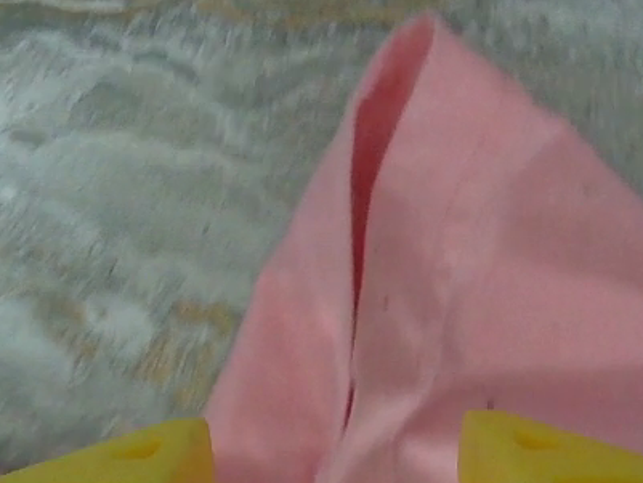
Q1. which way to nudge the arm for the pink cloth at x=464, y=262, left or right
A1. The answer is right.

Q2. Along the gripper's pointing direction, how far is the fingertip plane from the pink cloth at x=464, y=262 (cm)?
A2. 3.2 cm forward.

